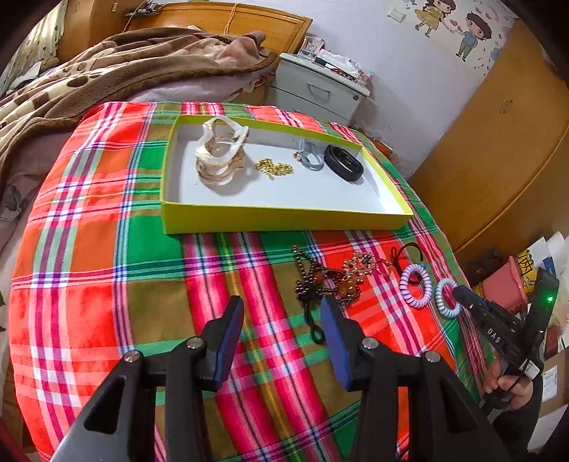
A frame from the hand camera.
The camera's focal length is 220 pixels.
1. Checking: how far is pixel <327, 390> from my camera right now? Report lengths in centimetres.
Approx. 12.7 centimetres.
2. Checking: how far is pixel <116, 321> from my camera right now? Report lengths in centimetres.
Approx. 10.3 centimetres.
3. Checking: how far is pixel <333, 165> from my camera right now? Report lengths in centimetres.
Approx. 28.1 centimetres.
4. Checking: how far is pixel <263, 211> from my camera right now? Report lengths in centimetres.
Approx. 15.8 centimetres.
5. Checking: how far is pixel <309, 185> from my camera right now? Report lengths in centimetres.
Approx. 24.5 centimetres.
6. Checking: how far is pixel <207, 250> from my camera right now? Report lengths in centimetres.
Approx. 15.8 centimetres.
